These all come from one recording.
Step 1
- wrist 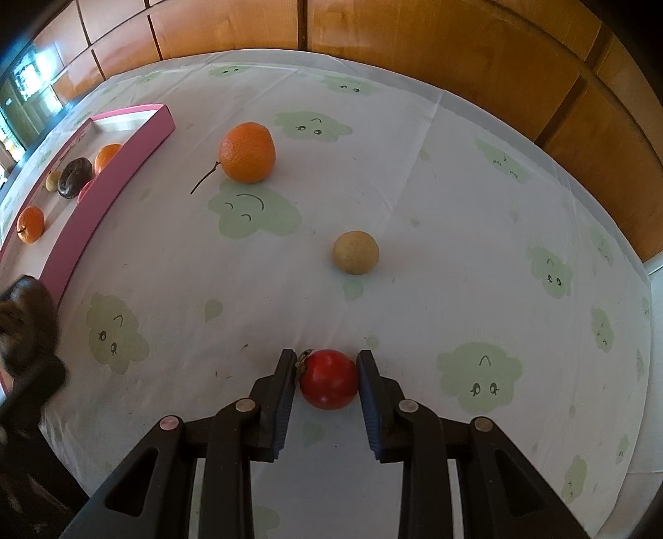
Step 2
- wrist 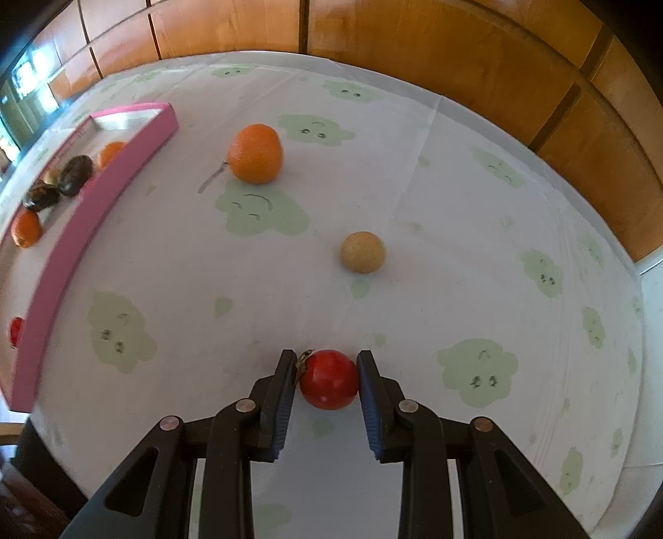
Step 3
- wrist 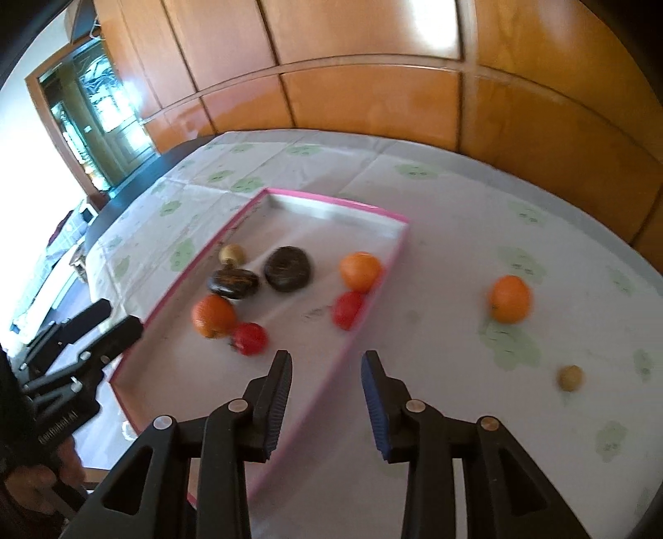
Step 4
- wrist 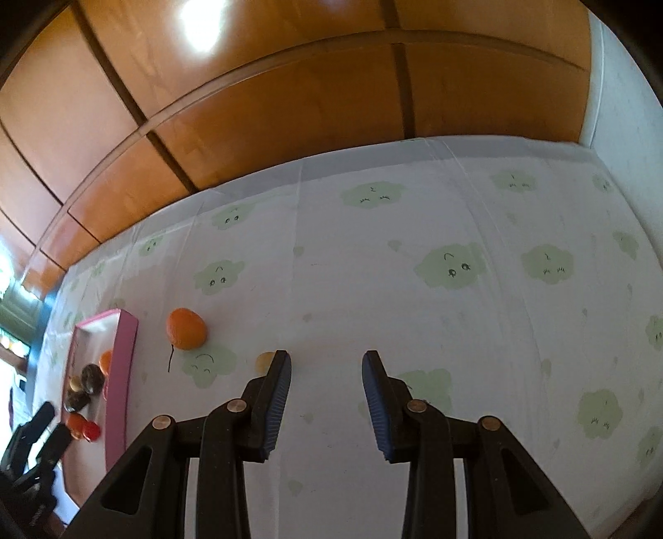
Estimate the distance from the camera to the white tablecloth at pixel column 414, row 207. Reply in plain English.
I'd say 24.6 centimetres.
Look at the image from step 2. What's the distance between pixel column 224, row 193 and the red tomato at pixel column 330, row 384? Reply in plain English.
About 14.3 centimetres, straight-line.
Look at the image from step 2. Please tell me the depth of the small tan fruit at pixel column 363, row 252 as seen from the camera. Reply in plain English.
Approximately 13.6 centimetres.
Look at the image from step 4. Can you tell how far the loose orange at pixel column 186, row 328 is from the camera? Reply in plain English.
20.7 centimetres, roughly.
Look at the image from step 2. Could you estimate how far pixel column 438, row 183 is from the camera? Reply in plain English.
Pixel column 438, row 183 sits about 18.3 centimetres away.
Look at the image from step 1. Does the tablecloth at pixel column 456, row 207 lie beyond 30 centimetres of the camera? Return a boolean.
False
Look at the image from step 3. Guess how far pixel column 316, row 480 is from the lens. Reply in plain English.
Somewhere near 14.7 centimetres.
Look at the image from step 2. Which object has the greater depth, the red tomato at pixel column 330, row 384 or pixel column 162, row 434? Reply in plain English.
The red tomato at pixel column 330, row 384 is farther.
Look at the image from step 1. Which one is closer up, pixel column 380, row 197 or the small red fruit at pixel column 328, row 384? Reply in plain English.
Should be the small red fruit at pixel column 328, row 384.
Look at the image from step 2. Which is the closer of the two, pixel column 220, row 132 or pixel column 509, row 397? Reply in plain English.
The nearer one is pixel column 509, row 397.
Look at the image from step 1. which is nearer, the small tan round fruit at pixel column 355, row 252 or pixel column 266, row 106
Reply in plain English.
The small tan round fruit at pixel column 355, row 252 is the nearer one.
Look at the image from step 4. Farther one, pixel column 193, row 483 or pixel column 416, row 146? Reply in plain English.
Pixel column 416, row 146 lies farther out.
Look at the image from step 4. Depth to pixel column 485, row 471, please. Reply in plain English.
About 4.9 centimetres from the camera.
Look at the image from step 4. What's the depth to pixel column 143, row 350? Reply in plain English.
That's 24.5 centimetres.
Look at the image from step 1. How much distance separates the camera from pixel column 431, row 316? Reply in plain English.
It's roughly 13.8 centimetres from the lens.
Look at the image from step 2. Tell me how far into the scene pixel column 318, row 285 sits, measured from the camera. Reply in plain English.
It's about 14.5 centimetres away.
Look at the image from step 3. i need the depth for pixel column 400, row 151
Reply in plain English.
Close to 36.4 centimetres.
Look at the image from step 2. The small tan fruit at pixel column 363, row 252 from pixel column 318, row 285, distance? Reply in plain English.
It comes to 3.1 centimetres.
